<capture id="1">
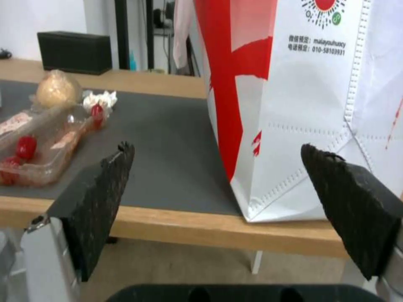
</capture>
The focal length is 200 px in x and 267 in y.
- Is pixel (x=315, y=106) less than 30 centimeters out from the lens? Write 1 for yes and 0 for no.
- 1
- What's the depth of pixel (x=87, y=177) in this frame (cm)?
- 9.0 centimeters
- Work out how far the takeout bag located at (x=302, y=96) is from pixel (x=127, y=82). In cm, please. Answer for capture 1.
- 61.1 centimeters
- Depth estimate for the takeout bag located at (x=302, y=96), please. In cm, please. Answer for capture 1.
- 21.8 centimeters
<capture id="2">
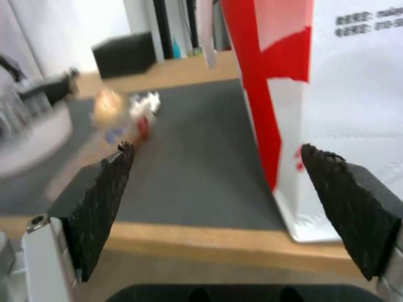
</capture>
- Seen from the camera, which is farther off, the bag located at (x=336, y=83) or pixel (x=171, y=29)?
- pixel (x=171, y=29)
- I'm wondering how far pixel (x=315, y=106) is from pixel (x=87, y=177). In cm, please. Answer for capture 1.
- 22.2 centimeters
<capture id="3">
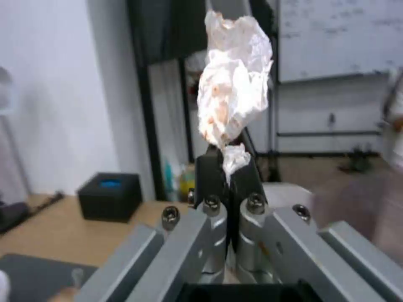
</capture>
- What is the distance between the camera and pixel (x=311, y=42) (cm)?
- 230.0 centimeters
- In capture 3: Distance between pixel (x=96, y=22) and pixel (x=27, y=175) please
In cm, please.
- 70.1 centimeters
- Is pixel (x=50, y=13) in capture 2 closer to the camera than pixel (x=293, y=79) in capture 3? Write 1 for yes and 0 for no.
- 1
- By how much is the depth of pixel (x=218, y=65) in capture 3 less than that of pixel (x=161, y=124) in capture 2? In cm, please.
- 34.1 centimeters
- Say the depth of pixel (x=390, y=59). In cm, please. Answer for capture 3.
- 220.8 centimeters
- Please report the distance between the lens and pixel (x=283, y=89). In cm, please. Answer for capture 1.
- 21.8 centimeters
